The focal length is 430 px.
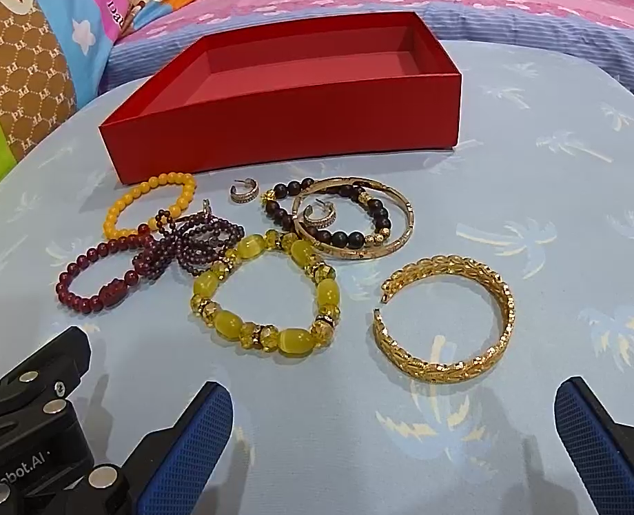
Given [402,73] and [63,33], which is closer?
[402,73]

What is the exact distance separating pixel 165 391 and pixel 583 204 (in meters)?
0.229

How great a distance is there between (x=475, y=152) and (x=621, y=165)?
0.333 feet

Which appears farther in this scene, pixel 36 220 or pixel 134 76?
pixel 134 76

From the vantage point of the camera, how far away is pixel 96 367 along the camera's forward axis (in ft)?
0.573

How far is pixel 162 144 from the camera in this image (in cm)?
26.3

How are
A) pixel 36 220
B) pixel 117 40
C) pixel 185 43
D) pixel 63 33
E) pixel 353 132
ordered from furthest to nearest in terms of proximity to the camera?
1. pixel 117 40
2. pixel 185 43
3. pixel 63 33
4. pixel 36 220
5. pixel 353 132

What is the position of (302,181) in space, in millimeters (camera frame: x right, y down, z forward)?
(-9, -43, 243)

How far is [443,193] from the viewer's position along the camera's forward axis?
22.4 cm

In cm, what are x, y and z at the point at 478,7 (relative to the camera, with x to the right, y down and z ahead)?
(20.8, -35.4, 49.1)

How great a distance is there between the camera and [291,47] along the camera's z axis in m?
0.420

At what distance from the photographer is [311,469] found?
0.129 m

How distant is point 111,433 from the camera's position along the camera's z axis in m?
0.148

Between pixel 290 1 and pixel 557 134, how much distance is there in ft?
1.751

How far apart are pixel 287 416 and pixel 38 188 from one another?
32.7 cm

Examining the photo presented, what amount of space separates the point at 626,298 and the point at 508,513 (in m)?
0.111

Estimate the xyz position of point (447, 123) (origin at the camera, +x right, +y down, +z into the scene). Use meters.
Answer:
(0.077, -0.083, 0.243)

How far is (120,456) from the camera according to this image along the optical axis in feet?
0.462

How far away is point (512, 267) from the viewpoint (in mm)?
178

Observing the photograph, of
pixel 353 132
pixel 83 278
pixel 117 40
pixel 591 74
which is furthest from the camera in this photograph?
pixel 117 40

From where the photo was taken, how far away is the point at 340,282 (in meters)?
0.189

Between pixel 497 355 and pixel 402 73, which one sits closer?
pixel 497 355

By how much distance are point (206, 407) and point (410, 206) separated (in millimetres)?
149
